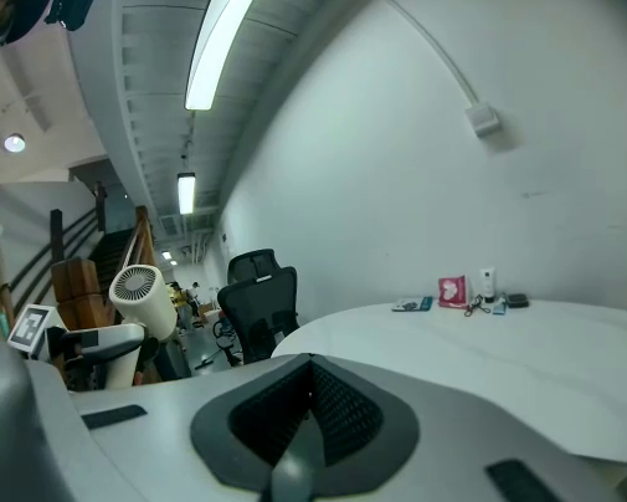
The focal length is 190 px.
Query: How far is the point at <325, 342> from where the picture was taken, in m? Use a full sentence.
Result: Relative to the camera, the point at <325, 342> sits at a depth of 0.607m.
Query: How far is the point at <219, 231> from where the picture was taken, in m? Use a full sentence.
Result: Relative to the camera, the point at <219, 231> sits at a depth of 3.668m.
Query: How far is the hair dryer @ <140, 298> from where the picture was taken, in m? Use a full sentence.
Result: Relative to the camera, the hair dryer @ <140, 298> sits at a depth of 0.167m.
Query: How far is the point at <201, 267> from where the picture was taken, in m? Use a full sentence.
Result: Relative to the camera, the point at <201, 267> sits at a depth of 4.035m.
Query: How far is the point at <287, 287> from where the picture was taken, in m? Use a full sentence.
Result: Relative to the camera, the point at <287, 287> sits at a depth of 1.194m.
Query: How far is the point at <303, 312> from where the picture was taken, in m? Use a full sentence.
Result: Relative to the camera, the point at <303, 312> sits at a depth of 1.518m.
